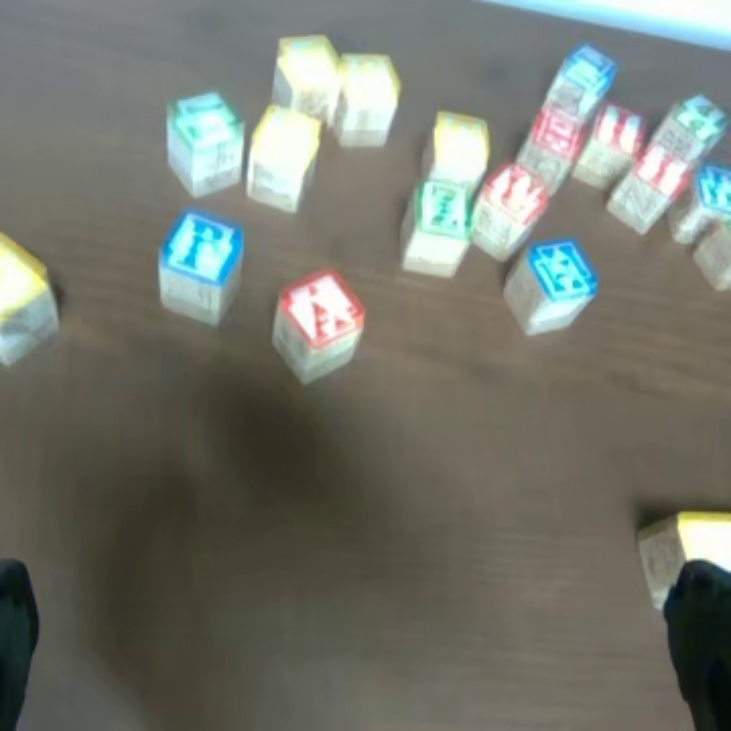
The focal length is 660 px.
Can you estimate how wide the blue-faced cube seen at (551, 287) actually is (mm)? 44 millimetres
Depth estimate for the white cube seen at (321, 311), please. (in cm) 29 centimetres
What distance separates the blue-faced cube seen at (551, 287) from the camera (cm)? 33 centimetres
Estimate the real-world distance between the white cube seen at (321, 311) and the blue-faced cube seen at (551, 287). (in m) 0.12 metres
